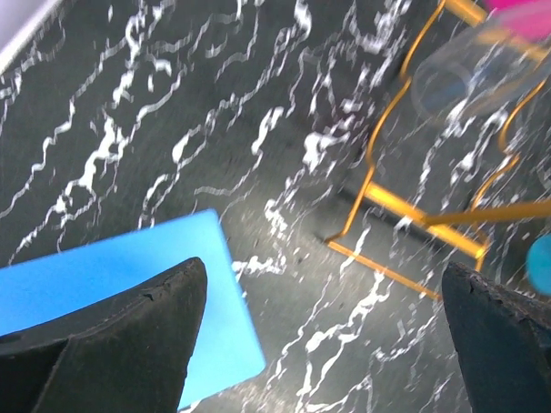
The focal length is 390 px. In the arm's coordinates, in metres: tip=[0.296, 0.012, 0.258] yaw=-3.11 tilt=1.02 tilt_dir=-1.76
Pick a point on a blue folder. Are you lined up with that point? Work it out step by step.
Blue folder: pixel (8, 299)
Spot straight below the gripper: (241, 265)
Offset right in the picture ≈ -0.178 m
Offset up in the picture ≈ -0.028 m
Picture right, in the arm's axes = (cos(yaw), sin(yaw)) = (cos(-3.11), sin(-3.11)) = (-1.000, -0.032)
Picture up, in the arm's axes = (-sin(yaw), cos(yaw)) = (0.032, -1.000)
Move = offset right × picture right + offset up × picture up = -0.178 × (-1.000, -0.032) + (-0.028) × (0.032, -1.000) = (0.177, 0.034) m
Target = tip + move = (0.296, 0.012) + (0.177, 0.034) = (0.473, 0.046) m
Distance to move = √(0.177² + 0.034²) = 0.180 m
Lined up (within 0.02 m)? 0.180 ≥ 0.02, so no
